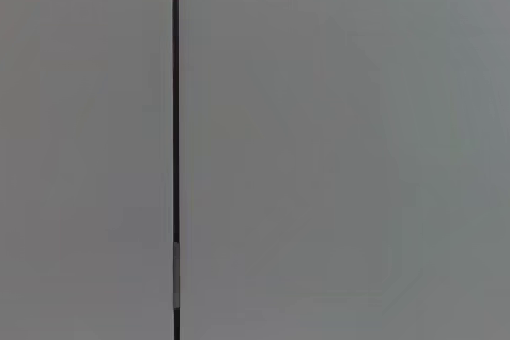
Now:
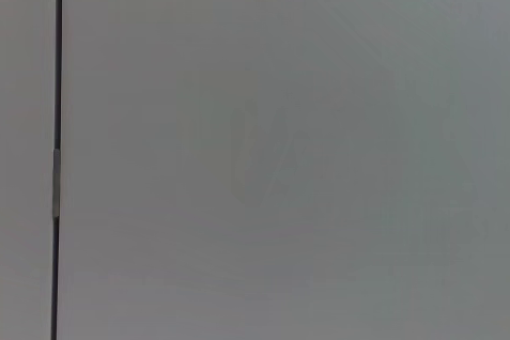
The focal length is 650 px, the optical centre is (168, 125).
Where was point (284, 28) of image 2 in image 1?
[396, 114]
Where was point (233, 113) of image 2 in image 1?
[348, 197]
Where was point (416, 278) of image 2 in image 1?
out of view
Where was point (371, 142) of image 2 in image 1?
[491, 225]
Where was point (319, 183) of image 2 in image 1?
[439, 266]
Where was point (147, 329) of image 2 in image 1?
out of view
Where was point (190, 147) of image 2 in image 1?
[307, 230]
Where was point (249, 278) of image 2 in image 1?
out of view
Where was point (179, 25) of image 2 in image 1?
[292, 114]
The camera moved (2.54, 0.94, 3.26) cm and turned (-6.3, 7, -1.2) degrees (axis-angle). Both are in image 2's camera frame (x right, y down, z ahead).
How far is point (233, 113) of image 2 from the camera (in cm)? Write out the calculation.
In image 1: (348, 197)
Lens distortion: small
With the camera's turn undone = (348, 197) rotated by (6.3, -7, 1.2) degrees = (263, 127)
Disparity in x = 263 - 233 = 30 px
Pixels from centre = 263 - 168 = 95 px
Depth = (focal length · move right - pixels from centre · move ahead) / disparity = (650 · 2.54 - 95 · 3.26) / 30 = (1651 - 309.7) / 30 = 1341.3 / 30 = 44.7 cm
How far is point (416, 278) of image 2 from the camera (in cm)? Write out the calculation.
In image 1: out of view, so can't triangulate
Depth by eye ≈ 46.3 cm
